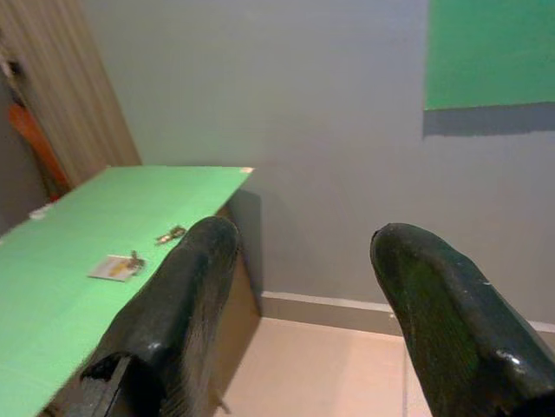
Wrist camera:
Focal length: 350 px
Question: which is nearer, the spot at pixel x=262, y=183 or the spot at pixel x=66, y=373
Answer: the spot at pixel x=66, y=373

Question: Estimate how far from the lens the spot at pixel x=263, y=226 is. A rough figure will do.
Answer: around 87 centimeters

Question: Farther one, the spot at pixel x=486, y=131 or the spot at pixel x=22, y=27?
Answer: the spot at pixel x=22, y=27

Question: which is nearer, the spot at pixel x=29, y=42 or the spot at pixel x=170, y=306
Answer: the spot at pixel x=170, y=306

Question: What's the length of the vector from the spot at pixel x=263, y=226 to the spot at pixel x=66, y=373? A rough figure will do.
Answer: around 52 centimeters

Question: Estimate the distance that separates the spot at pixel x=29, y=42 and the spot at pixel x=170, y=306. A rough figure will do.
Answer: around 115 centimeters

